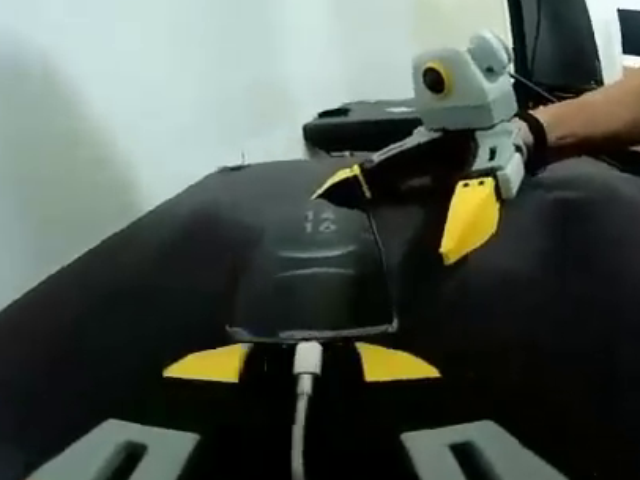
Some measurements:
Q: Could you estimate how far the spot at x=364, y=167 is from the camera?
1. 9.1 cm
2. 15.7 cm
3. 27.1 cm
4. 5.3 cm
A: 3. 27.1 cm
Q: Could you estimate how far the spot at x=87, y=288 is from the camera?
1. 25.8 cm
2. 18.3 cm
A: 2. 18.3 cm
Q: Could you estimate how far the spot at x=323, y=11 is from the camera?
1. 260.4 cm
2. 127.2 cm
3. 30.3 cm
4. 62.1 cm
A: 2. 127.2 cm
Q: Could you estimate how far the spot at x=442, y=49 is from the camera?
1. 20.2 cm
2. 54.1 cm
3. 33.1 cm
A: 1. 20.2 cm
